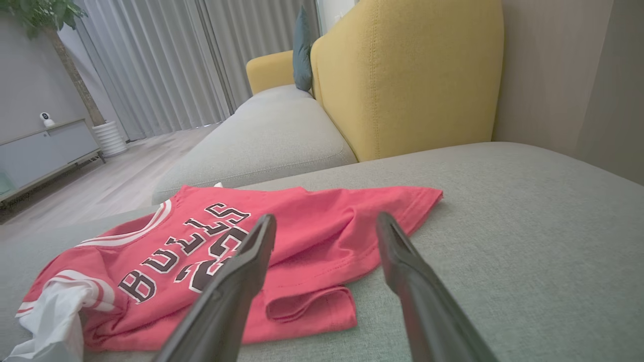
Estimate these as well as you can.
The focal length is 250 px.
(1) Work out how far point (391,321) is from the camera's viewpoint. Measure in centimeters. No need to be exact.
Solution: It's about 18 cm away.
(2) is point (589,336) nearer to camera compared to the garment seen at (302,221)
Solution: Yes.
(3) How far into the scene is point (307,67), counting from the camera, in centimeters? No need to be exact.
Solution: Depth: 164 cm.
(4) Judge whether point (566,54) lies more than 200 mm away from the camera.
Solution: Yes.
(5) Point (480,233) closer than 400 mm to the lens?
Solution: Yes.
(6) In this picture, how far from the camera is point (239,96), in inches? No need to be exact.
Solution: 136 in, roughly.
